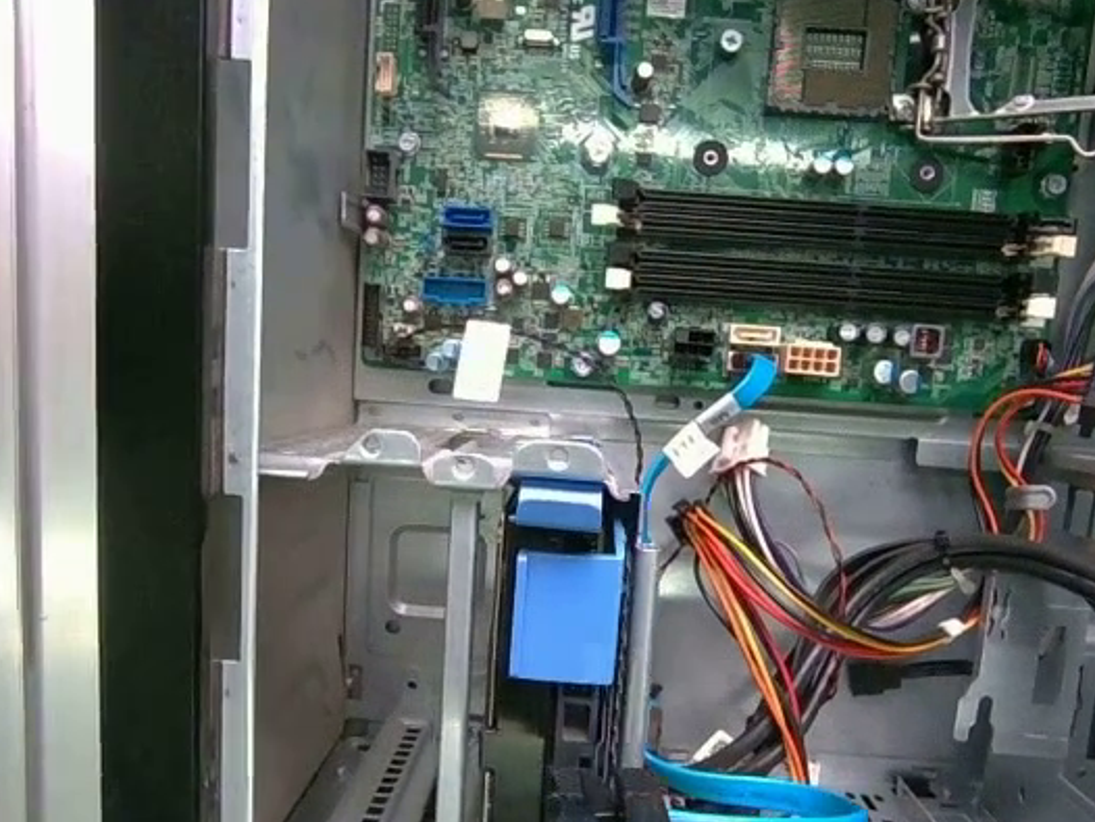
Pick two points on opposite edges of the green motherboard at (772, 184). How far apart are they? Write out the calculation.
Actual size ≈ 24.0 cm
Opposite edges: (367, 164), (1067, 200)
Size in the image = sqrt((1067 - 367)^2 + (200 - 164)^2) = 701 px
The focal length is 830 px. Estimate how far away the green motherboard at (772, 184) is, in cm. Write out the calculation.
Distance = focal length * actual size / size in the image = 830 * 24.0 / 701 = 28.4 cm
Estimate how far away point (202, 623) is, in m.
0.150
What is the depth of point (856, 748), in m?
0.324
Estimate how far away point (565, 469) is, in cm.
15.6
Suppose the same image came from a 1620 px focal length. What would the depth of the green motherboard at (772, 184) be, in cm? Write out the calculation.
Distance = focal length * actual size / size in the image = 1620 * 24.0 / 701 = 55.5 cm
